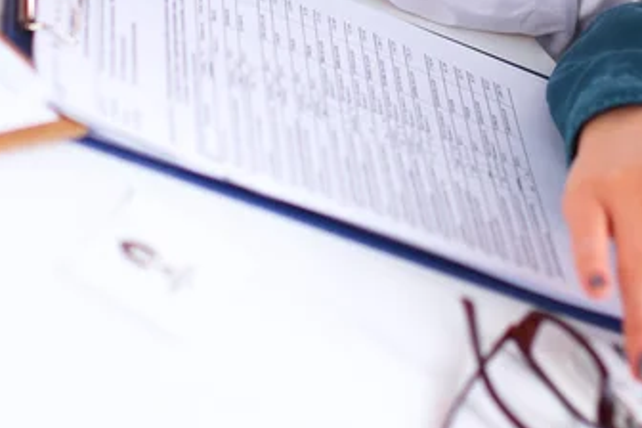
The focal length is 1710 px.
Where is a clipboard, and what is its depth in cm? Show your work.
Location: (386, 245)
Edges: (2, 27), (616, 331)
Size in pixels = √((616 − 2)² + (331 − 27)²) = 685 px
Physical size ≈ 31.1 cm
Depth = focal length × physical size / size in pixels = 1710 × 31.1 / 685 = 77.6 cm
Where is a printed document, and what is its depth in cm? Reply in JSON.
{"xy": [310, 98], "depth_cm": 81.6}
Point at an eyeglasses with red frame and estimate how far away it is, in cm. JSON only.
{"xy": [593, 413], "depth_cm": 72.6}
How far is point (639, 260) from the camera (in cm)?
74.3
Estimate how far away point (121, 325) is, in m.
0.691
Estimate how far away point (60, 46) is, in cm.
77.3
